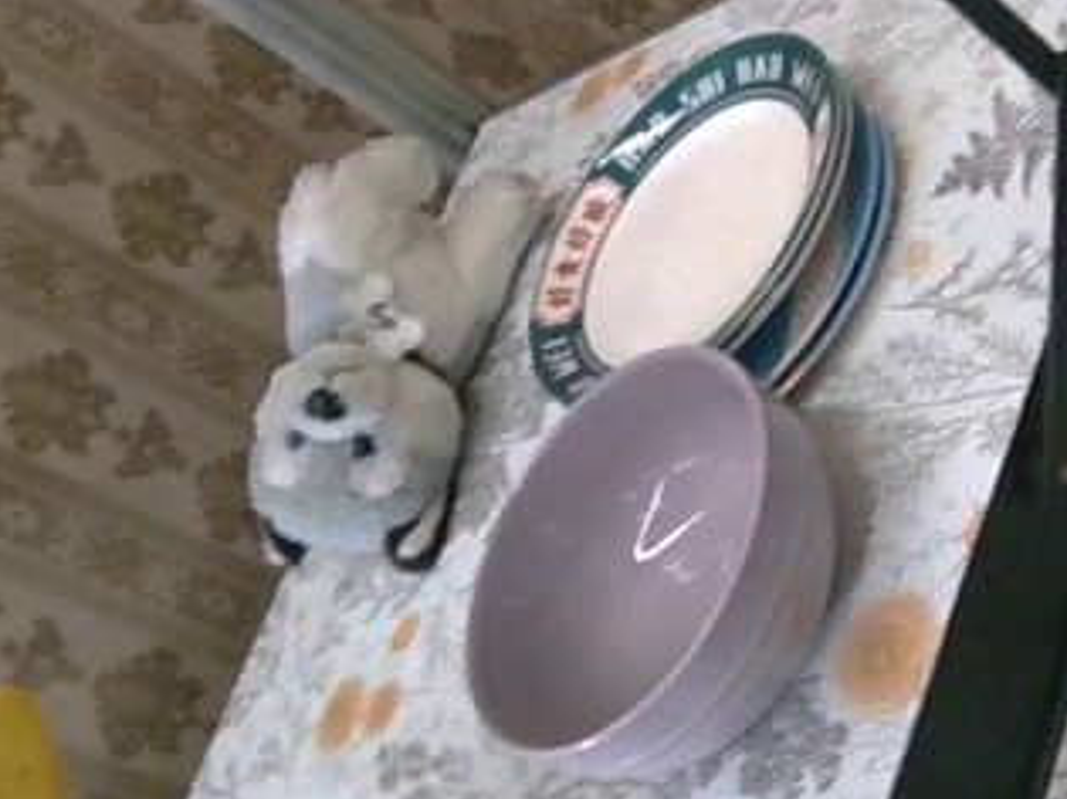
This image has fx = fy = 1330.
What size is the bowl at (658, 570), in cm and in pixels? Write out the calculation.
Real size ≈ 14.2 cm
Edge pixels: (539, 756), (773, 404)
Apparent size = sqrt((773 - 539)^2 + (756 - 404)^2) = 423 px
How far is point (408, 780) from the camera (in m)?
0.598
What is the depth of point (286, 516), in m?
0.693
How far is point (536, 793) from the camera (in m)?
0.527
